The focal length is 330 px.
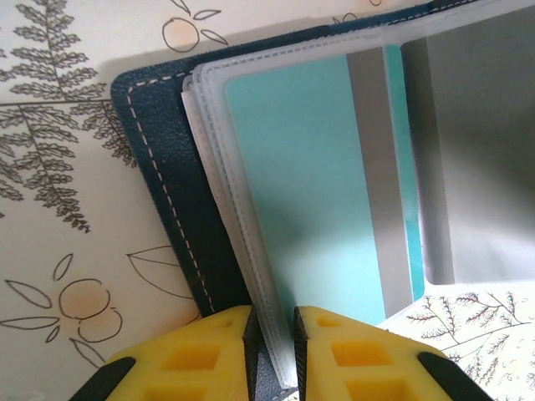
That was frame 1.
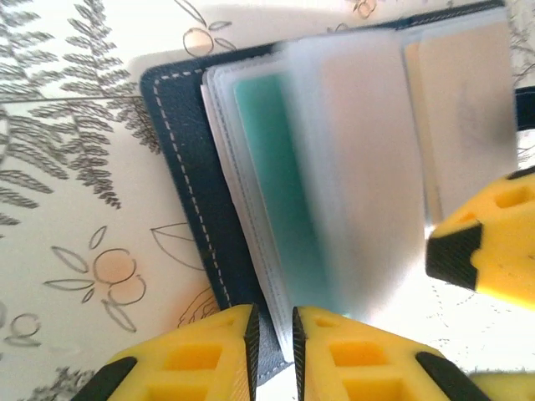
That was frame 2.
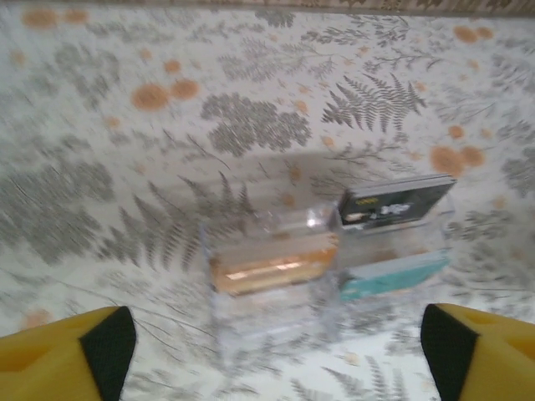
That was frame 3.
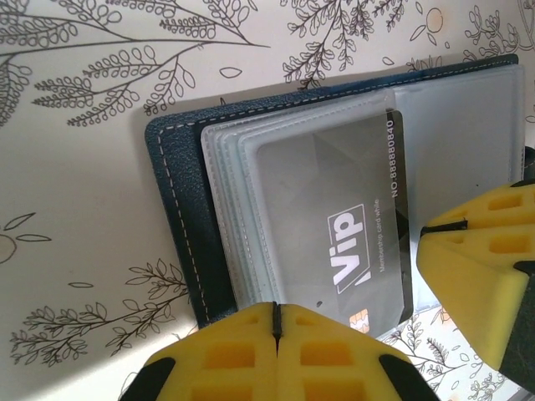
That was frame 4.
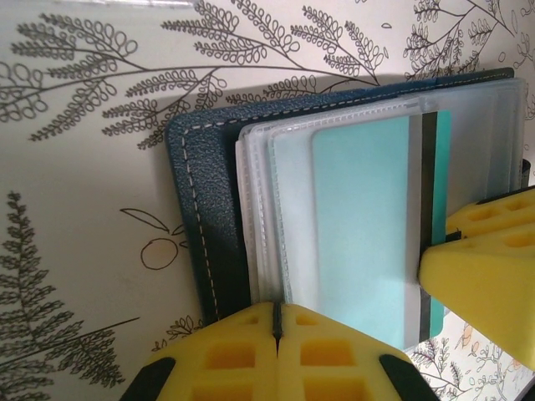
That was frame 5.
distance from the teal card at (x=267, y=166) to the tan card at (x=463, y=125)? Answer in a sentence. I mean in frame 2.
The segment joining the teal card at (x=267, y=166) and the tan card at (x=463, y=125) has a length of 9.7 cm.
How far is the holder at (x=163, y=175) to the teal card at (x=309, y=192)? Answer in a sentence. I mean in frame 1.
In the real scene, the holder at (x=163, y=175) and the teal card at (x=309, y=192) are separated by 3.7 cm, point to point.
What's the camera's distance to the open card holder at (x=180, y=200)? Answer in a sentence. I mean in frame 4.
The scene depth at the open card holder at (x=180, y=200) is 8.9 cm.
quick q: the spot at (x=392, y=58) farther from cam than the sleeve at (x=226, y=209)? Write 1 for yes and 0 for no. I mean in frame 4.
1
